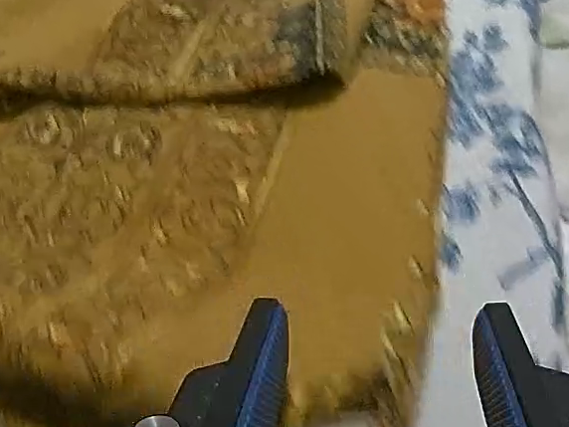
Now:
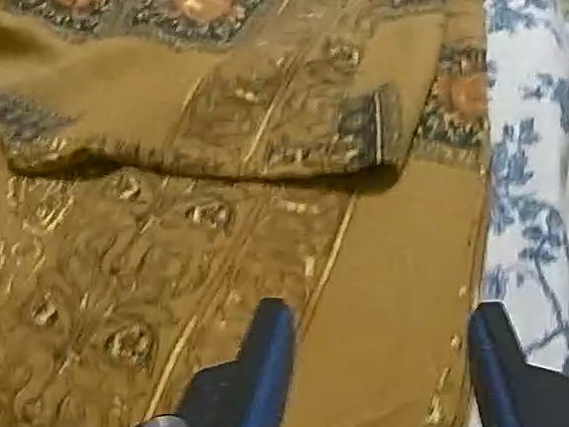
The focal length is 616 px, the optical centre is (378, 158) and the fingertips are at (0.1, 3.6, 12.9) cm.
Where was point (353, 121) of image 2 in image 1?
[290, 29]
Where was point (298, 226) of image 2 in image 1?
[231, 147]
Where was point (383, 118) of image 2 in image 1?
[325, 25]
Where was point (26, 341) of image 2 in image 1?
out of view
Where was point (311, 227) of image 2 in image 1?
[246, 147]
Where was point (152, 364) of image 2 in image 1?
[67, 312]
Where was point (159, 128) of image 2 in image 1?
[79, 55]
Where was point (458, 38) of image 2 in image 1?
out of view
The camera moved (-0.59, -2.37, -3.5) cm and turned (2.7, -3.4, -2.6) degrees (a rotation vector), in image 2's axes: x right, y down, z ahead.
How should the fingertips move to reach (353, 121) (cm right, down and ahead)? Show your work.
In image 1: (290, 29)
Lens distortion: small
Corrected for the turn = (290, 29) rotated by (-2.7, 3.4, 2.6) degrees = (333, 57)
Parallax in y = 57 - 121 = -64 px
Pixels from centre = 57 - 158 = -101 px
Depth = (focal length * move down - pixels from centre * move ahead) / parallax = (616 * (-2.37) - (-101) * (-3.5)) / (-64) = (-1459.92 - 353.5) / (-64) = -1813.42 / (-64) = 28.3 cm
Right of the camera = (x - centre x) * depth / focal length = (353 - 378) * 28.3 / 616 = -1.1 cm
Down from the camera = (y - centre y) * depth / focal length = (121 - 158) * 28.3 / 616 = -1.7 cm
Offset = (right, down, depth) - fingertips = (-1.1, -1.7, 28.3) - (0.1, 3.6, 12.9) = (-1.2, -5.3, 15.4) cm
Would the fingertips close on that exact spot? no
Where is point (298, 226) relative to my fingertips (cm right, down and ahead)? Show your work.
In image 1: (231, 147)
Lens distortion: small
Corrected for the turn = (231, 147) rotated by (-2.7, 3.4, 2.6) degrees = (269, 170)
Parallax in y = 170 - 226 = -56 px
Pixels from centre = 170 - 158 = 12 px
Depth = (focal length * move down - pixels from centre * move ahead) / parallax = (616 * (-2.37) - 12 * (-3.5)) / (-56) = (-1459.92 - (-42)) / (-56) = -1417.92 / (-56) = 25.3 cm
Right of the camera = (x - centre x) * depth / focal length = (298 - 378) * 25.3 / 616 = -3.3 cm
Down from the camera = (y - centre y) * depth / focal length = (226 - 158) * 25.3 / 616 = 2.8 cm
Offset = (right, down, depth) - fingertips = (-3.3, 2.8, 25.3) - (0.1, 3.6, 12.9) = (-3.4, -0.8, 12.4) cm
Would the fingertips close on that exact spot? no
